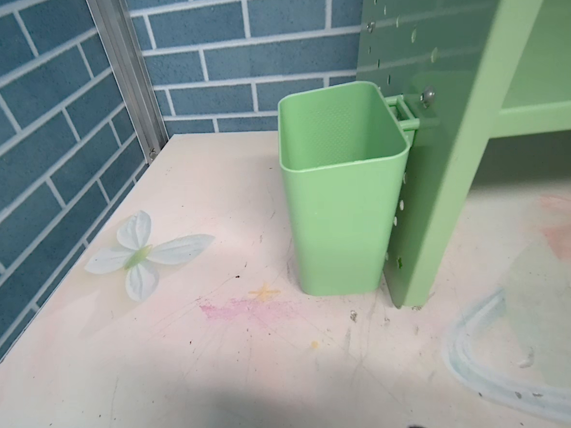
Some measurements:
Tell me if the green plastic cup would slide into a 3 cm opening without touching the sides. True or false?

false

